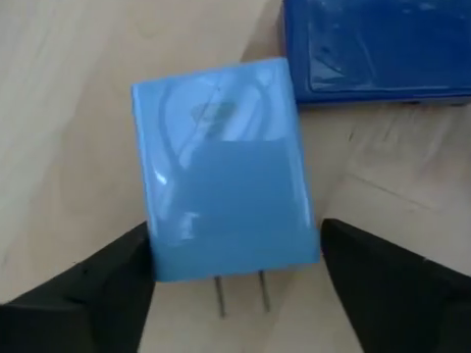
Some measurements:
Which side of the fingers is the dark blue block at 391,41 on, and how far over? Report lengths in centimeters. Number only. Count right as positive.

+4.1

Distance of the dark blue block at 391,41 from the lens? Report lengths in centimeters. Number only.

9.1

